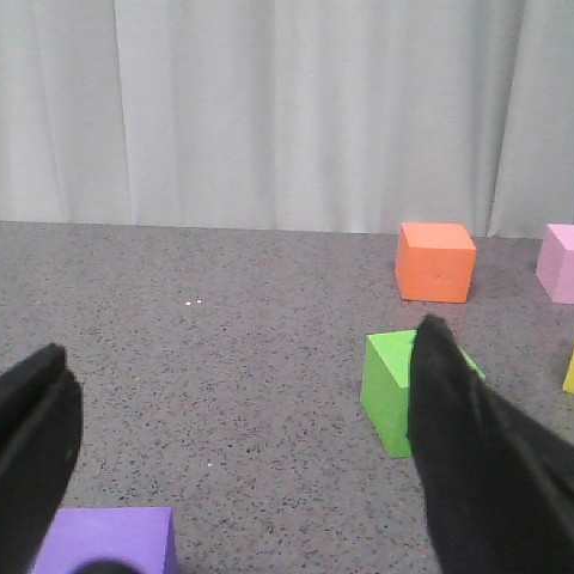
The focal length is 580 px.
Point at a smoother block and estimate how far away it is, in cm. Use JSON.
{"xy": [435, 251], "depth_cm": 56.0}
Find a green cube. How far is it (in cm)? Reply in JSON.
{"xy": [384, 395], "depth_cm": 40.8}
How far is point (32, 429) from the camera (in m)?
0.086
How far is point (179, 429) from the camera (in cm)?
42.9
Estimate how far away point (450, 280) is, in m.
0.573
